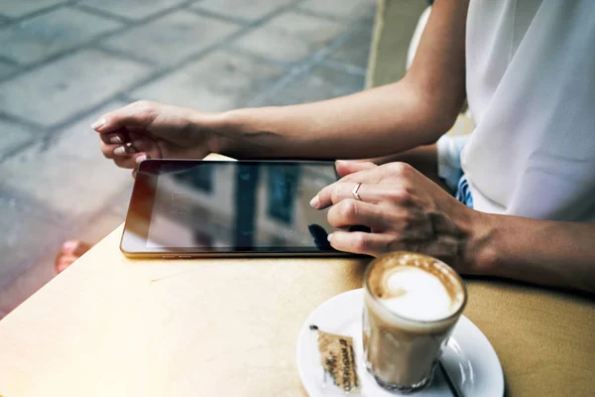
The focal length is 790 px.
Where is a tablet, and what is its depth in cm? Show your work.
Location: (227, 209)
Edge pixels: (128, 211), (326, 211)
Size in pixels = 326 - 128 = 198 px
Physical size ≈ 18.5 cm
Distance from the camera = focal length · physical size / size in pixels = 790 · 18.5 / 198 = 73.8 cm
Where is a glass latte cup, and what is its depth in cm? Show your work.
Location: (409, 318)
Edge pixels: (395, 390), (420, 254)
Size in pixels = √((420 - 395)² + (390 - 254)²) = 138 px
Physical size ≈ 10.1 cm
Distance from the camera = focal length · physical size / size in pixels = 790 · 10.1 / 138 = 57.8 cm
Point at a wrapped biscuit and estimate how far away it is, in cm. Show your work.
Location: (338, 359)
Edge pixels: (315, 326), (352, 392)
Size in pixels = √((352 - 315)² + (392 - 326)²) = 76 px
Physical size ≈ 5.7 cm
Distance from the camera = focal length · physical size / size in pixels = 790 · 5.7 / 76 = 59.2 cm
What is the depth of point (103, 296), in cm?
64.9
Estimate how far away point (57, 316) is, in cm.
63.3
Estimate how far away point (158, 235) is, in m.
0.700
